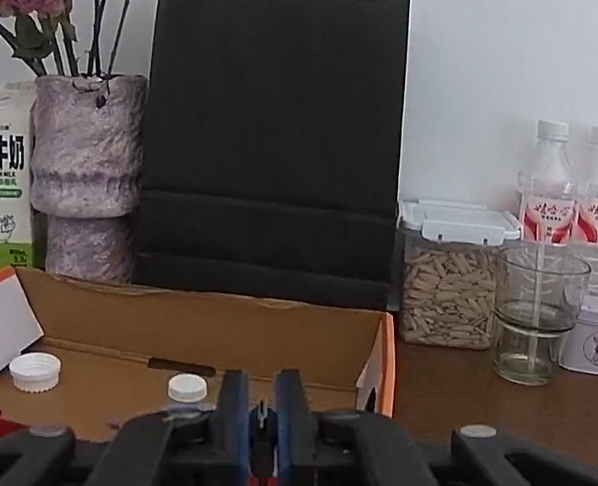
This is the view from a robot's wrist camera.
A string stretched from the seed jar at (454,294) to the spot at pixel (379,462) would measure 50.4 cm.
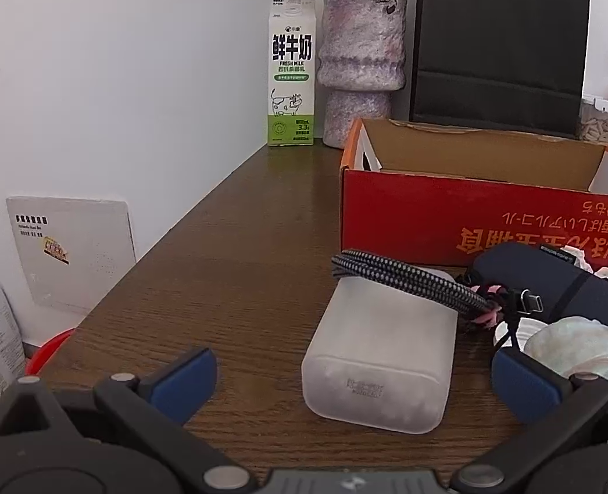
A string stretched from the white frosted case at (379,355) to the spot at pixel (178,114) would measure 71.2 cm.
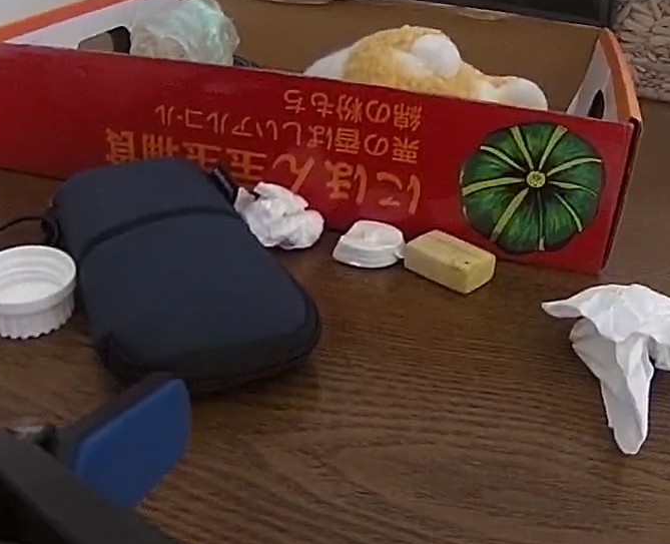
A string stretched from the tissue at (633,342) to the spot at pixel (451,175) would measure 10.8 cm.
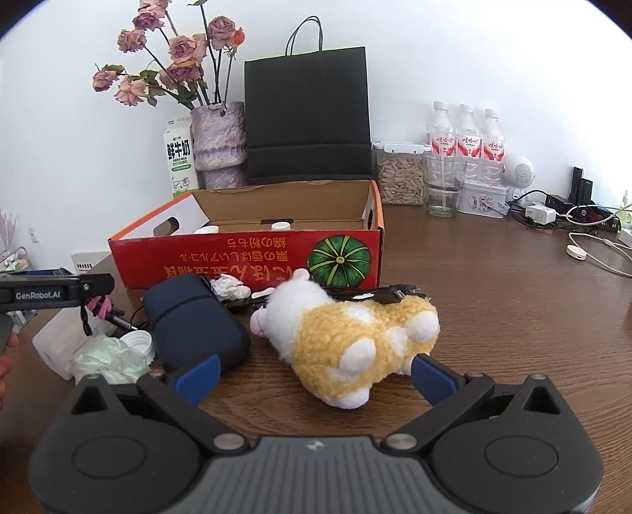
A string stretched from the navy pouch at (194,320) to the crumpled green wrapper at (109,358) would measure 7.7 cm.
